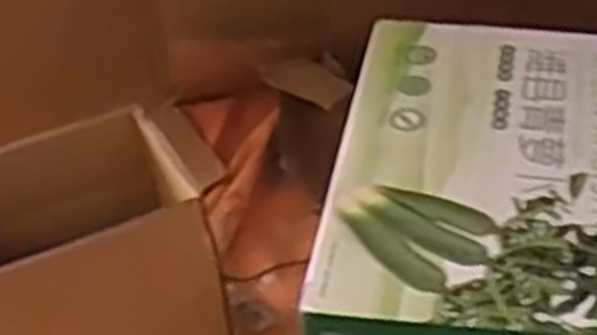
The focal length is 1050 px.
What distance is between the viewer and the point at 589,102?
863 mm

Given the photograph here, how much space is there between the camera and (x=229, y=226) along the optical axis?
1.160 metres

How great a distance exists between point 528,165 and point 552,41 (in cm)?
17.4

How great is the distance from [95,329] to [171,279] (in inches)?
2.82

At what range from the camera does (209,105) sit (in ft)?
4.574

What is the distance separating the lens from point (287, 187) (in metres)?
1.184

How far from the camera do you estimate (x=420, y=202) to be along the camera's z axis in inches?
31.17

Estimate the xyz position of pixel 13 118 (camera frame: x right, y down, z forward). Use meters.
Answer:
(-0.338, -0.058, 1.293)

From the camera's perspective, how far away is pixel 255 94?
52.87 inches

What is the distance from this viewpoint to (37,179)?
36.50 inches

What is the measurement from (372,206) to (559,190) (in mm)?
143

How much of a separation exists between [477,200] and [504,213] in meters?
0.027

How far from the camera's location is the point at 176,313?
2.896 feet

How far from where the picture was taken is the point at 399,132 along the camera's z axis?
2.776 feet

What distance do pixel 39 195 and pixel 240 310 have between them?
242mm

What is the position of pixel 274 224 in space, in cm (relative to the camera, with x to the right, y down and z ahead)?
(-2.6, 6.3, 116.6)

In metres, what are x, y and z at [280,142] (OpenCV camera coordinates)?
(-0.020, -0.028, 1.216)
